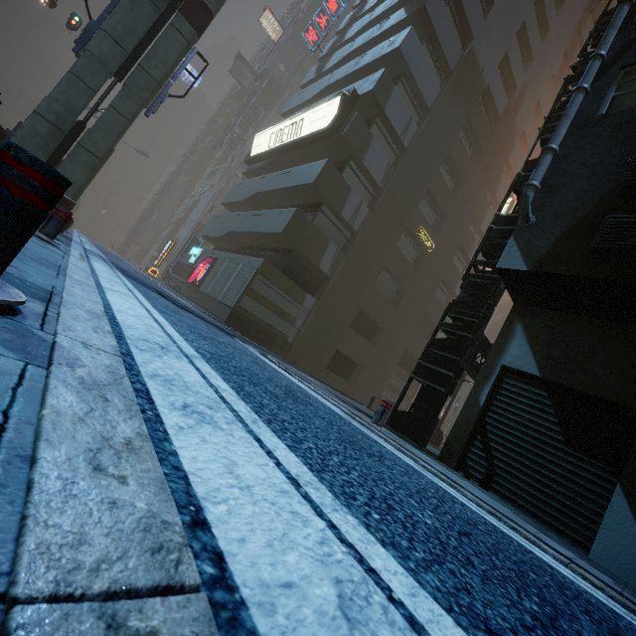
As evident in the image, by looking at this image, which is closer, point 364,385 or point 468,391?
point 364,385

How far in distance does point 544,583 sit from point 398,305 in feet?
66.1

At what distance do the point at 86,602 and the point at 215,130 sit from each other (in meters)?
64.1

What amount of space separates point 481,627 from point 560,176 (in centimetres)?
815

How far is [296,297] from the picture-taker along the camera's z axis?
16.5 metres

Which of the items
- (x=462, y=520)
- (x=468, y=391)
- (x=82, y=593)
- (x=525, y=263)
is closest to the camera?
(x=82, y=593)

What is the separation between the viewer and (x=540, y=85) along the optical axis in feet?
85.1

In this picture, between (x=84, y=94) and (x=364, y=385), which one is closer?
(x=84, y=94)

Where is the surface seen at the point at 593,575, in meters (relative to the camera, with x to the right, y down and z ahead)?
(2.90, 2.71, 3.35)

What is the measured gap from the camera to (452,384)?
7801mm

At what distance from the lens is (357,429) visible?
432 centimetres

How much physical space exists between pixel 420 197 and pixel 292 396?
1989 centimetres

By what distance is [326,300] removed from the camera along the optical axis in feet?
58.1

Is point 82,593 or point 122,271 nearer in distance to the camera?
point 82,593

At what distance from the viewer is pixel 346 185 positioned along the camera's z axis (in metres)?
16.7

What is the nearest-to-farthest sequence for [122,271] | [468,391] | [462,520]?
[462,520]
[122,271]
[468,391]

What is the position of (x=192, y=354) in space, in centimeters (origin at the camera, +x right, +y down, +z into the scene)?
(-111, 32, 280)

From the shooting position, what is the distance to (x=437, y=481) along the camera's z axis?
388 centimetres

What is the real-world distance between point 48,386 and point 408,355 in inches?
981

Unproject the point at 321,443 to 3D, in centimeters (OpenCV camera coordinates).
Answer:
(2, 90, 228)

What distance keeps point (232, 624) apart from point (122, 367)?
114cm

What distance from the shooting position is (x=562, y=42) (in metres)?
26.5

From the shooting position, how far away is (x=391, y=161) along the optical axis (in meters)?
18.9
